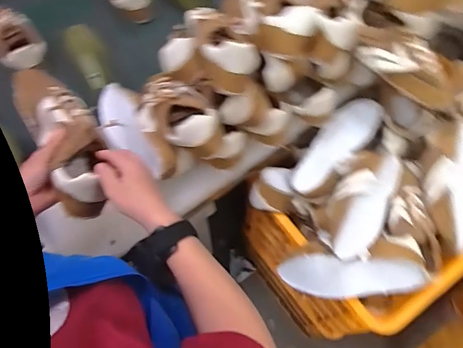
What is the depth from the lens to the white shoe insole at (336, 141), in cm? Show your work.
Edge pixels: (377, 103), (292, 188)
True size across the view: about 24.8 cm
Apparent size = sqrt((377 - 292)^2 + (188 - 103)^2) = 120 px
Focal length: about 370 px
Distance from the camera = focal length * true size / apparent size = 370 * 24.8 / 120 = 76.5 cm
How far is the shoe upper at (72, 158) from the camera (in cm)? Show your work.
Edge pixels: (27, 68), (98, 215)
True size across the view: about 22.8 cm
Apparent size = sqrt((98 - 27)^2 + (215 - 68)^2) = 163 px
Distance from the camera = focal length * true size / apparent size = 370 * 22.8 / 163 = 51.8 cm
